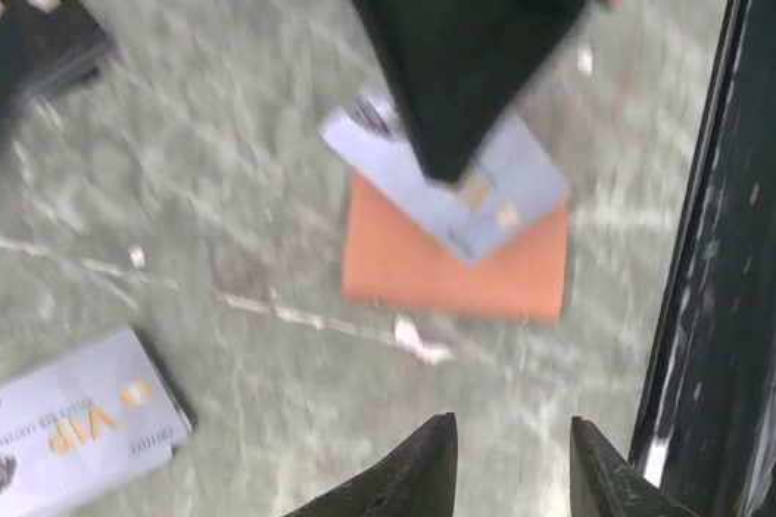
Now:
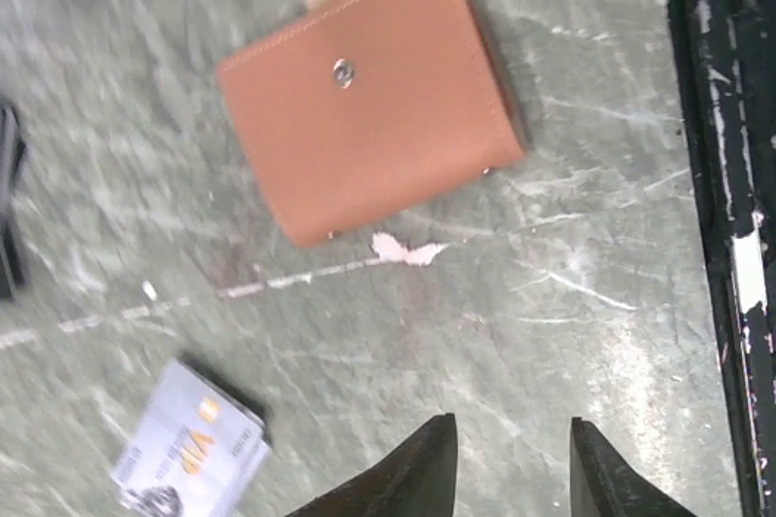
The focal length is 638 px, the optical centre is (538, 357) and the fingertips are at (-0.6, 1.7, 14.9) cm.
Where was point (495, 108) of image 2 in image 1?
[557, 287]
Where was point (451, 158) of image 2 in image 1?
[508, 298]
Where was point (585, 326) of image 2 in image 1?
[530, 463]
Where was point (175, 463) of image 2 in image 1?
[43, 432]
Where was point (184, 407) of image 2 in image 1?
[107, 380]
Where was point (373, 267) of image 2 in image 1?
[385, 344]
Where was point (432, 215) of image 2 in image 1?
[457, 327]
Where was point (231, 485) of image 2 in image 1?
[103, 482]
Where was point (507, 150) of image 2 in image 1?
[550, 315]
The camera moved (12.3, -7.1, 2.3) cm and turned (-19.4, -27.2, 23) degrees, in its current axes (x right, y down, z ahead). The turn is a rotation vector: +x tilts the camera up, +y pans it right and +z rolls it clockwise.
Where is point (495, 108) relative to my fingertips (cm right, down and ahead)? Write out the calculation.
In image 1: (557, 287)
Lens distortion: small
Without the rotation = (557, 287) rotated by (19.4, 27.2, -23) degrees = (815, -48)
Disparity in x = 815 − 495 = 320 px
Pixels from centre = 815 − 538 = 277 px
Depth = (focal length × move right − pixels from centre × move ahead) / disparity = (638 × 12.3 − 277 × 2.3) / 320 = (7847.4 − 637.1) / 320 = 7210.3 / 320 = 22.5 cm
Right of the camera = (x − centre x) × depth / focal length = (495 − 538) × 22.5 / 638 = -1.5 cm
Down from the camera = (y − centre y) × depth / focal length = (108 − 357) × 22.5 / 638 = -8.8 cm
From the fingertips = (right, down, depth) − fingertips = (-1.5, -8.8, 22.5) − (-0.6, 1.7, 14.9) = (-0.9, -10.5, 7.6) cm
If I closed now, would that point be between the fingertips? no
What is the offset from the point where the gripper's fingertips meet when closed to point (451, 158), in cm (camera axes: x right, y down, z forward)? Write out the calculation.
In image 1: (508, 298)
Lens distortion: small
Without the rotation = (508, 298) rotated by (19.4, 27.2, -23) degrees = (759, 1)
Disparity in x = 759 − 451 = 308 px
Pixels from centre = 759 − 538 = 221 px
Depth = (focal length × move right − pixels from centre × move ahead) / disparity = (638 × 12.3 − 221 × 2.3) / 308 = (7847.4 − 508.3) / 308 = 7339.1 / 308 = 23.8 cm
Right of the camera = (x − centre x) × depth / focal length = (451 − 538) × 23.8 / 638 = -3.2 cm
Down from the camera = (y − centre y) × depth / focal length = (158 − 357) × 23.8 / 638 = -7.4 cm
From the fingertips = (right, down, depth) − fingertips = (-3.2, -7.4, 23.8) − (-0.6, 1.7, 14.9) = (-2.6, -9.1, 8.9) cm
If I closed now, would that point be between the fingertips? no
